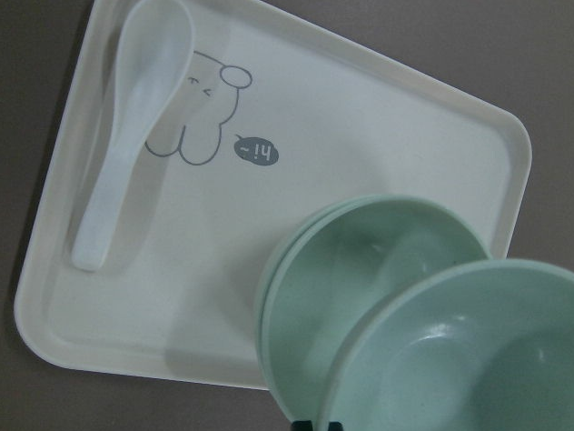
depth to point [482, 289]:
7 inches
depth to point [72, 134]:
9 inches
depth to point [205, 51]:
10 inches
